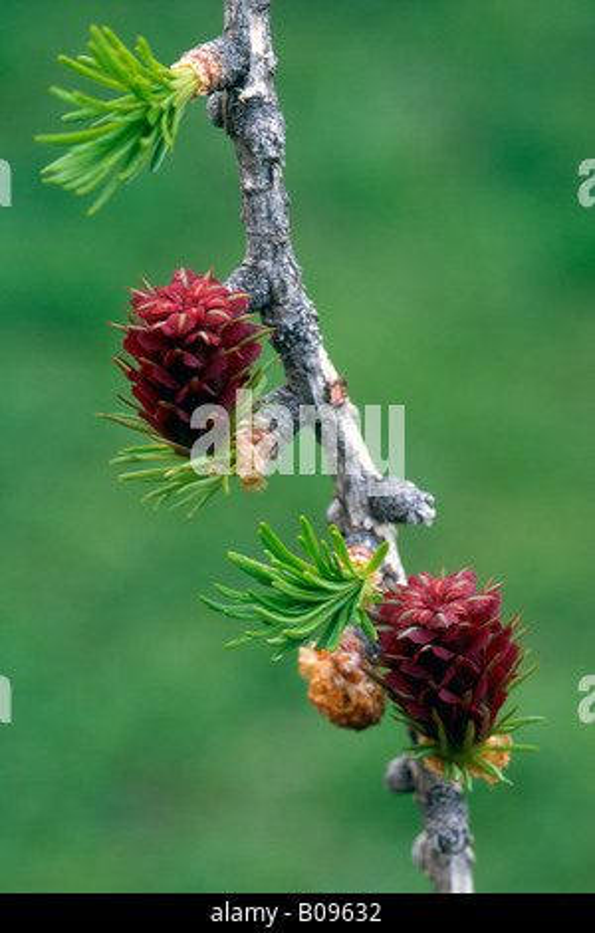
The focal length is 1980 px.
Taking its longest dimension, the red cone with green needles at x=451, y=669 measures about 0.7 inches.
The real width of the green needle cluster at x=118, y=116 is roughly 0.5 inches.
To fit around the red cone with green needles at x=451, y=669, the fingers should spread 0.5 inches.
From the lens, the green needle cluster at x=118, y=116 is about 6.6 inches away.
